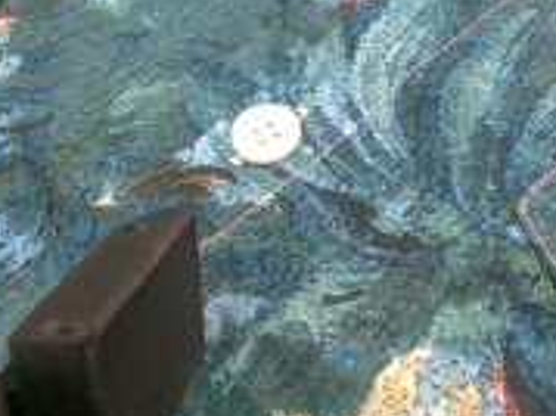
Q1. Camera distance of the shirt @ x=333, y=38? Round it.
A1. about 14 cm

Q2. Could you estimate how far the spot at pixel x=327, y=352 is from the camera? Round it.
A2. about 10 cm

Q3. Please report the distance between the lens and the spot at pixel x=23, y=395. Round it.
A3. about 7 cm

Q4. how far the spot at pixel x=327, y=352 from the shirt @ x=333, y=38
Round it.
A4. about 7 cm

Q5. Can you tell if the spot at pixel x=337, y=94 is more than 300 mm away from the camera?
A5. no

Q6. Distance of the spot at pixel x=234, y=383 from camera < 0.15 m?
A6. yes

